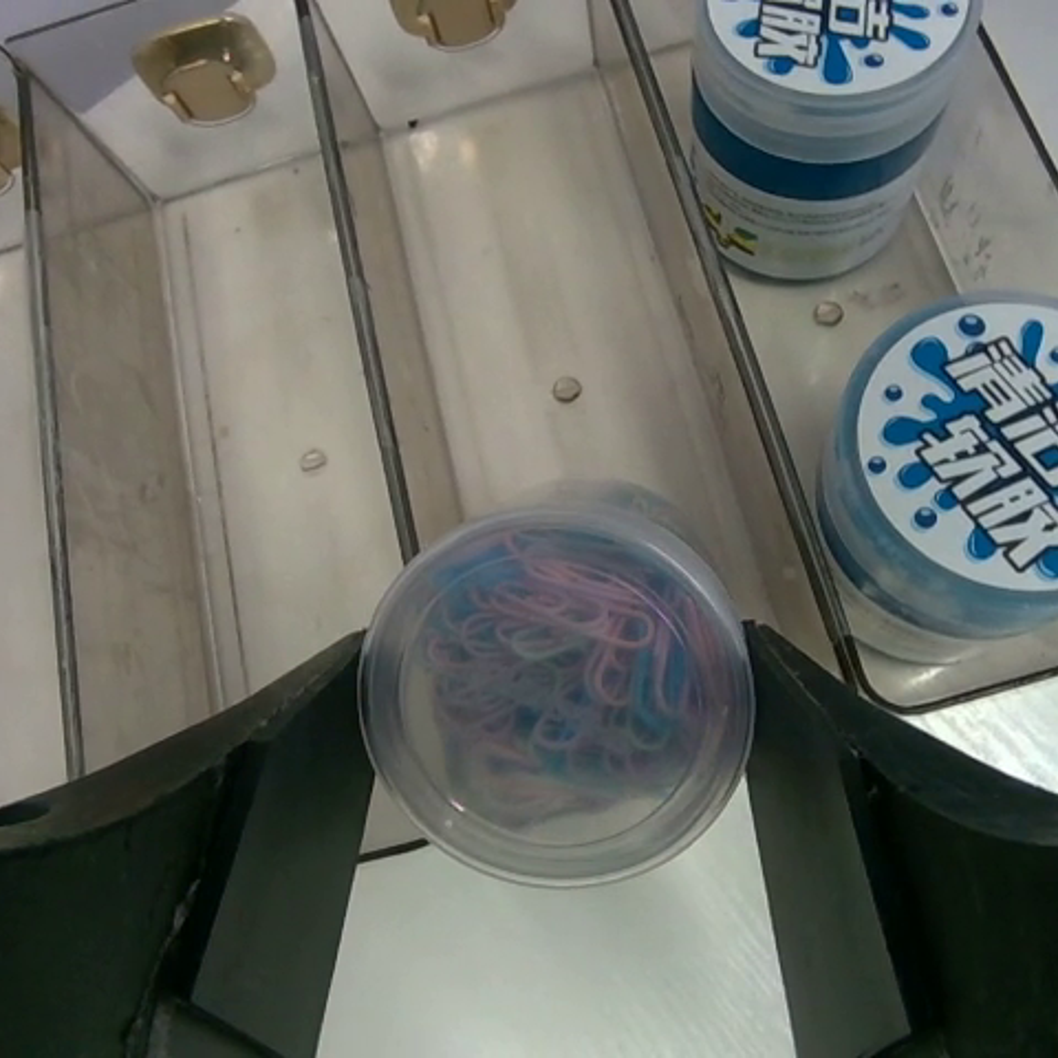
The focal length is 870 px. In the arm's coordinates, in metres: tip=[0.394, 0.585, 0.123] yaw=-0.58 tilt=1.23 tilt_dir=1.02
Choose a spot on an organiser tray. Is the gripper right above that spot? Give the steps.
Organiser tray: pixel (192, 441)
Where the gripper would land: (560, 648)
Error right in the picture ~ -0.122 m
Error up in the picture ~ 0.085 m
Picture right, in the arm's axes = (cos(yaw), sin(yaw)) = (cos(-0.58), sin(-0.58)) = (0.836, -0.548)
Picture up, in the arm's axes = (-sin(yaw), cos(yaw)) = (0.548, 0.836)
Move = error right * picture right + error up * picture up = -0.122 * (0.836, -0.548) + 0.085 * (0.548, 0.836) = (-0.055, 0.138) m
Target = tip + move = (0.394, 0.585) + (-0.055, 0.138) = (0.339, 0.723) m
Distance to move = sqrt((-0.055)**2 + 0.138**2) = 0.149 m
Lined up (within 0.02 m)? 0.149 >= 0.02, so no
